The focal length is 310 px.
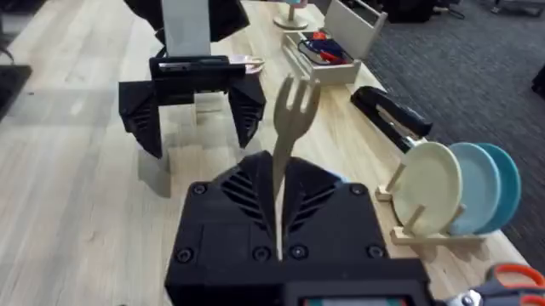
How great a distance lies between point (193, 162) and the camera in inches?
18.33

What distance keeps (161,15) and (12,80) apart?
296 millimetres

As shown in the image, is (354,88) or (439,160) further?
(354,88)

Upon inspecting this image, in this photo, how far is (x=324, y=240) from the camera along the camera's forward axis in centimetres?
11.9

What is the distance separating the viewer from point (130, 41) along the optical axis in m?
0.659

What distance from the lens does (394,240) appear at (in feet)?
1.282

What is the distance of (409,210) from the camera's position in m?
0.401

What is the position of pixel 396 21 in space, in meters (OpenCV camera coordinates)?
(1.170, -1.242, 3.034)

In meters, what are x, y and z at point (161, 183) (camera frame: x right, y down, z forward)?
(-0.158, 0.048, 0.428)

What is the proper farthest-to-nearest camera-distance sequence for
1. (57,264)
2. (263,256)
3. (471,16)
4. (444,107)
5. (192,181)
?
1. (471,16)
2. (444,107)
3. (192,181)
4. (57,264)
5. (263,256)

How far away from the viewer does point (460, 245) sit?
1.315 feet

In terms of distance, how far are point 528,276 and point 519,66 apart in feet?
10.248

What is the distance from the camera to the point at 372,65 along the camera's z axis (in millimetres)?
2358

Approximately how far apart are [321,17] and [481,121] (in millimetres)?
1613

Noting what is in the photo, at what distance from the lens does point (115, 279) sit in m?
0.324

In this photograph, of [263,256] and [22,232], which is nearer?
[263,256]

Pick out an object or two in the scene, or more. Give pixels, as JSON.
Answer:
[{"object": "small pale wooden fork", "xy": [289, 127]}]

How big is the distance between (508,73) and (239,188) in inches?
126.02
